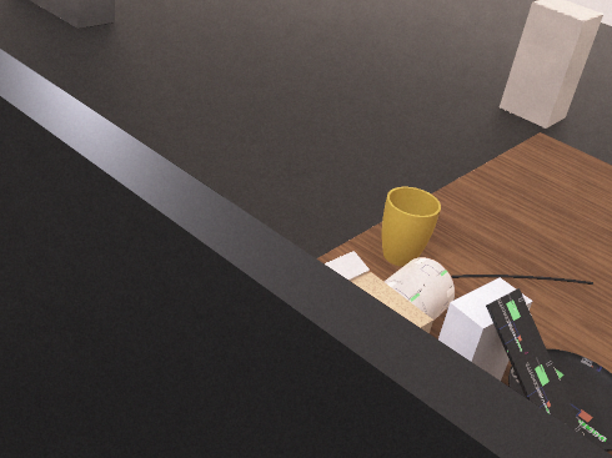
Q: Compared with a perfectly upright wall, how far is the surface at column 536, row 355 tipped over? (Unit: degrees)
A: 50°
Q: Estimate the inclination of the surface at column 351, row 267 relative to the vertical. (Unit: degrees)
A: 73°
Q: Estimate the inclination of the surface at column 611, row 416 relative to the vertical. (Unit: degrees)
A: 90°
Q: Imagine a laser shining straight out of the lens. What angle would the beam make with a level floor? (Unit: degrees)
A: 34°
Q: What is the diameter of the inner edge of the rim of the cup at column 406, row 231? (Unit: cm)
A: 7 centimetres
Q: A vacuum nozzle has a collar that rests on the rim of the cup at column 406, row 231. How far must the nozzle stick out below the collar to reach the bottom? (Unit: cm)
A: 9 centimetres
